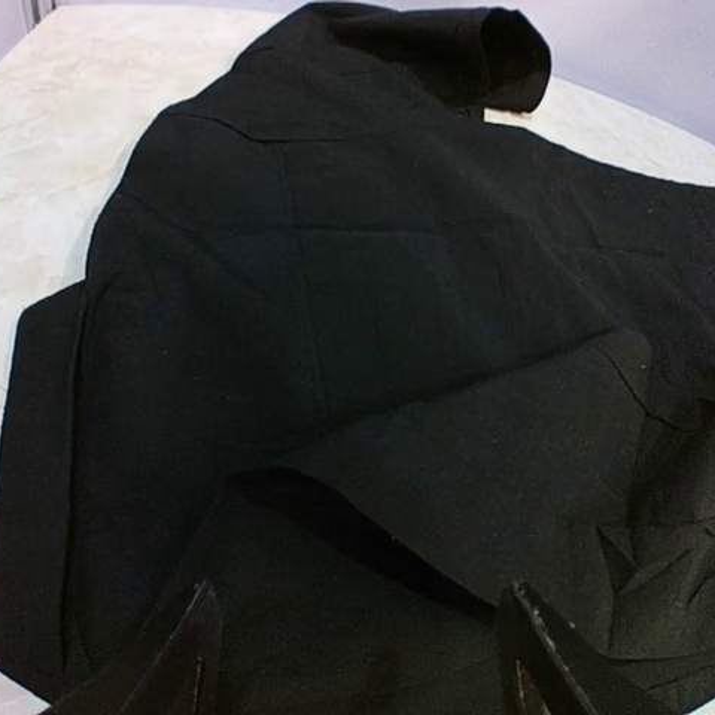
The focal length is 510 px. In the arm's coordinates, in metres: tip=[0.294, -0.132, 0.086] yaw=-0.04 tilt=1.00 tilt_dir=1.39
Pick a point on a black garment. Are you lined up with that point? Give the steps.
Black garment: pixel (392, 358)
Going straight down, the gripper lands at: (312, 618)
Error right in the image ≈ 0.031 m
Error up in the image ≈ 0.107 m
Image right, in the arm's axes = (cos(yaw), sin(yaw)) = (cos(-0.04), sin(-0.04)) = (0.999, -0.040)
Image up, in the arm's axes = (-sin(yaw), cos(yaw)) = (0.040, 0.999)
Move = error right × image right + error up × image up = 0.031 × (0.999, -0.040) + 0.107 × (0.040, 0.999) = (0.035, 0.106) m
Goal = tip + move = (0.294, -0.132) + (0.035, 0.106) = (0.329, -0.026) m
Length of the move = √(0.035² + 0.106²) = 0.112 m
Lined up (within 0.02 m)? 0.112 ≥ 0.02, so no
